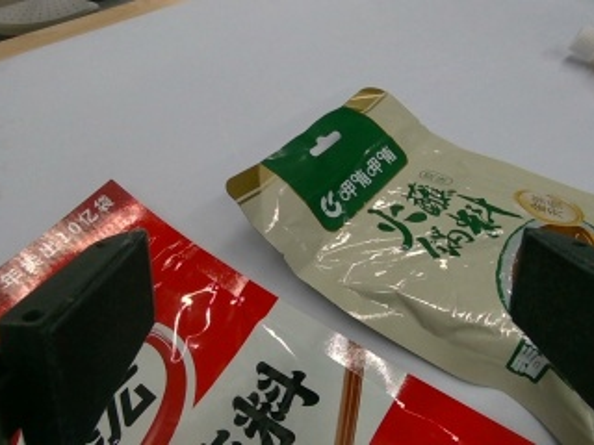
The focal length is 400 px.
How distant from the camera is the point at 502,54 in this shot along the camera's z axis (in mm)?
289

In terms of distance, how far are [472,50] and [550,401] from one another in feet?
0.81

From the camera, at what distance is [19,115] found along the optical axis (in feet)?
0.87

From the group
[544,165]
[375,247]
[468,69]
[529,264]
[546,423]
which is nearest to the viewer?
[529,264]

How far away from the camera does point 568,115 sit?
243 millimetres

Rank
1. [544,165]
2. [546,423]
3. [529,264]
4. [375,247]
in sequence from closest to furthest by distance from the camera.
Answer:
[529,264], [546,423], [375,247], [544,165]

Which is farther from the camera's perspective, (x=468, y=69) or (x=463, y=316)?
(x=468, y=69)

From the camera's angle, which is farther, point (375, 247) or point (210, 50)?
point (210, 50)

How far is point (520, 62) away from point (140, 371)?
11.90 inches

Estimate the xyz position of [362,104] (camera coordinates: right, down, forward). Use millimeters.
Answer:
(37, -67, 231)

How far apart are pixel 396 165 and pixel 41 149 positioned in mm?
212

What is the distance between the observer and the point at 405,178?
210 millimetres

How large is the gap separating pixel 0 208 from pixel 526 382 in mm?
259

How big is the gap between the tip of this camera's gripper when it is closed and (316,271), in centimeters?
6.0

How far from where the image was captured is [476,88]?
0.27 metres

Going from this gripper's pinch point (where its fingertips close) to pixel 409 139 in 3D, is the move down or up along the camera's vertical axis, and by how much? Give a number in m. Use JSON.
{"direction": "up", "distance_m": 0.054}

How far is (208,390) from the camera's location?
145 millimetres

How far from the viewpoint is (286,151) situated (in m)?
0.20

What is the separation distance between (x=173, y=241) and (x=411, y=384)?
0.12 m

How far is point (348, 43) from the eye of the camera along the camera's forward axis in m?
0.31

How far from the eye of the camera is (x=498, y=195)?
19.4 centimetres

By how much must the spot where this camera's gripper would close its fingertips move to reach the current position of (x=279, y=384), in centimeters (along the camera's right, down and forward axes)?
(-1.3, 5.0, 2.9)

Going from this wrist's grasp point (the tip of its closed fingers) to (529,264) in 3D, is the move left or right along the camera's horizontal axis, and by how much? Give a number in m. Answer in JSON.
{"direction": "right", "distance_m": 0.044}

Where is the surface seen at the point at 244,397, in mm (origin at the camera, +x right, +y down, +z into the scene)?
(-19, 62, 141)

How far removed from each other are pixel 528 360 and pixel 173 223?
0.16m

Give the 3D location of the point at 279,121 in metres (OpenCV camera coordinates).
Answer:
(-0.011, -0.063, 0.250)

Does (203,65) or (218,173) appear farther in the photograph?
(203,65)
